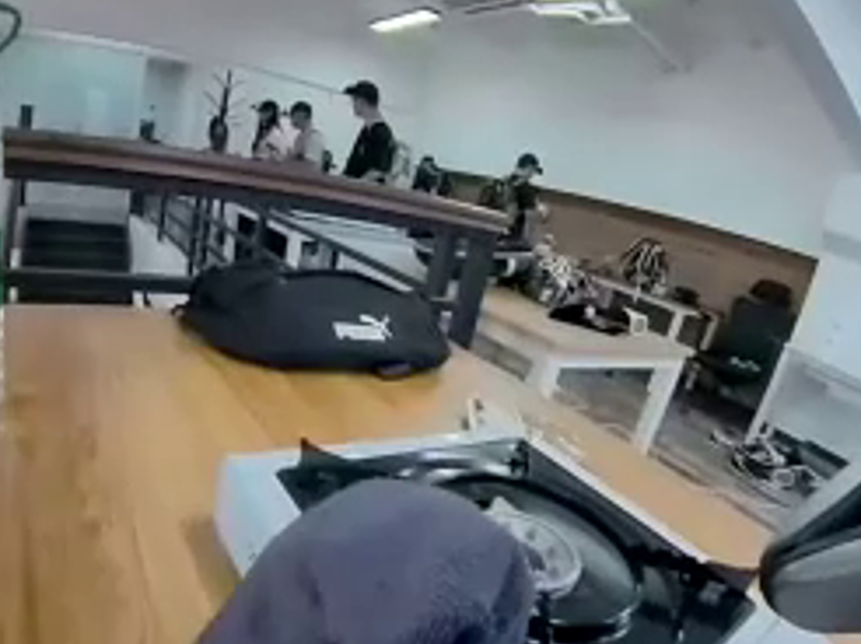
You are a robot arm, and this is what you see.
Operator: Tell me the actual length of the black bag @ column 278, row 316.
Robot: Probably 14.0 inches.
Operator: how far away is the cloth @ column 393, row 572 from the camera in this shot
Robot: About 3.9 inches from the camera.
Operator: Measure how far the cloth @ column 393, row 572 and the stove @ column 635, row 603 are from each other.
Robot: It comes to 8.1 inches.
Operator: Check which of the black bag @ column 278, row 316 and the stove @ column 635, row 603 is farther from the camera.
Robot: That would be the black bag.
